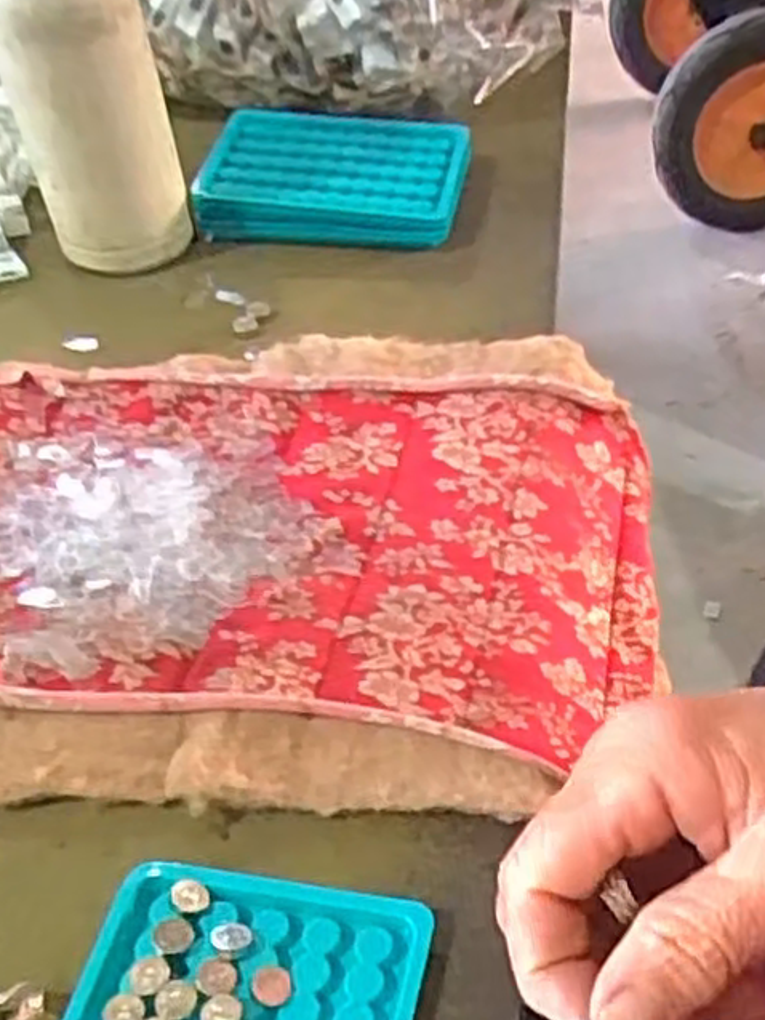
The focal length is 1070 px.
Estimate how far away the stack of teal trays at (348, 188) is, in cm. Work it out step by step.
Endpoints: (198, 172), (464, 186)
Real span ≈ 14.1 cm
Span in the image = √((464 - 198)² + (186 - 172)²) = 266 px
Distance from the camera = focal length × real span / span in the image = 1070 × 14.1 / 266 = 56.7 cm
